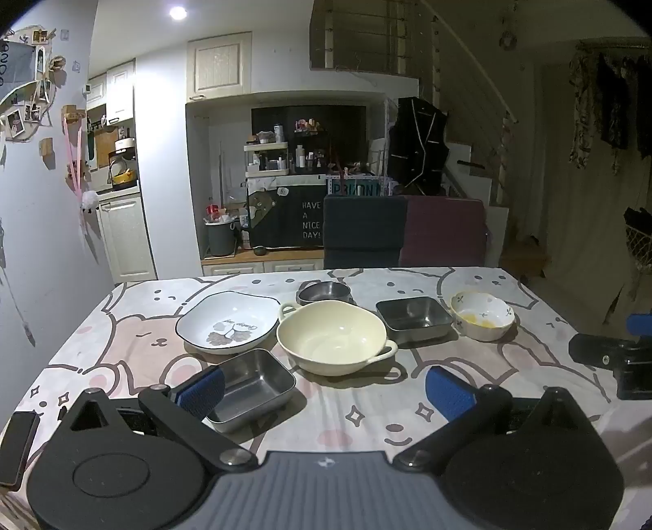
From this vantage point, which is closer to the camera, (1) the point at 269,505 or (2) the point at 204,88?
(1) the point at 269,505

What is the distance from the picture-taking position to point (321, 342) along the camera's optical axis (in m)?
0.563

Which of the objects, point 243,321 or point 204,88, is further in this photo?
point 204,88

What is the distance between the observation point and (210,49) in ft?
4.905

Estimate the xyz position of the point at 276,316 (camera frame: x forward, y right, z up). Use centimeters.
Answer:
(62.2, -9.8, -3.8)

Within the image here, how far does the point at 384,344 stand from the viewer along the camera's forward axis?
0.466 m

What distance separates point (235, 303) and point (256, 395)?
27.4cm

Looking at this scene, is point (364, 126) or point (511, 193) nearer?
point (364, 126)

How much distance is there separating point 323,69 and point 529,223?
2.645m

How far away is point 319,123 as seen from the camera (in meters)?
2.264

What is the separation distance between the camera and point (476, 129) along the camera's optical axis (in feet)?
6.464

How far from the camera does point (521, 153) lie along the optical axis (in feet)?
7.810

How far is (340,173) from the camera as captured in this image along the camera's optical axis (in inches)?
84.02

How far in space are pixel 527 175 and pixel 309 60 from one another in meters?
2.447

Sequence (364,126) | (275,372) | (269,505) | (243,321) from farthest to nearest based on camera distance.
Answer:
(364,126)
(243,321)
(275,372)
(269,505)

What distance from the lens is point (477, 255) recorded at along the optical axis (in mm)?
2304

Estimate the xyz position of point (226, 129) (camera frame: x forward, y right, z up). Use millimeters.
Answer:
(2246, -841, 1448)

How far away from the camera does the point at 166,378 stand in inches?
18.16

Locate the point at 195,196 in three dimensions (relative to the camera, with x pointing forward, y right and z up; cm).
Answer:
(211.7, -99.6, 78.5)

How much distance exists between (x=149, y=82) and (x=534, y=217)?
12.758 ft

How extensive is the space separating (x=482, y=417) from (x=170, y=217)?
2.470 metres

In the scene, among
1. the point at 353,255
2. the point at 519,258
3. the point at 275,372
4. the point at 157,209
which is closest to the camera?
the point at 275,372

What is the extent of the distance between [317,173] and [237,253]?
90.3 centimetres
